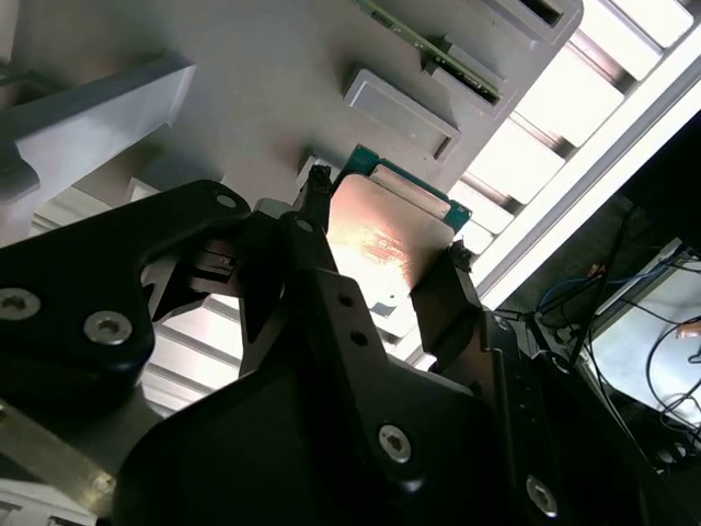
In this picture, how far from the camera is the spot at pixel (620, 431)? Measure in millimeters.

It's roughly 94 mm from the lens.

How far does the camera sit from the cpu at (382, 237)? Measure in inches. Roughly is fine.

I'd estimate 6 in.

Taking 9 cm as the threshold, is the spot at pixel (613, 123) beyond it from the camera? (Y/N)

Y

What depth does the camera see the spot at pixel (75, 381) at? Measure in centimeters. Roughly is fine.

The camera is 6 cm from the spot at pixel (75, 381).

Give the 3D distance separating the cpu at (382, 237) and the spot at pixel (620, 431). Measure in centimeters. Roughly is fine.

roughly 8 cm

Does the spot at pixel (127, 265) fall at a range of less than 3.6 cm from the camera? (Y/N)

N

